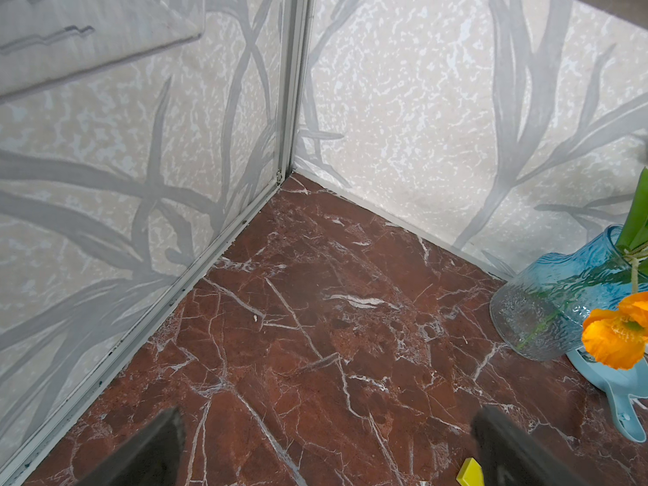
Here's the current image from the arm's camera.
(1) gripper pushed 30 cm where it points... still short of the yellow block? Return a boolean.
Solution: False
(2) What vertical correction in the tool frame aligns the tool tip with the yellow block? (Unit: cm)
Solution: 29.1 cm down.
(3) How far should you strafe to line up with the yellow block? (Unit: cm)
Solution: 17.0 cm to the right.
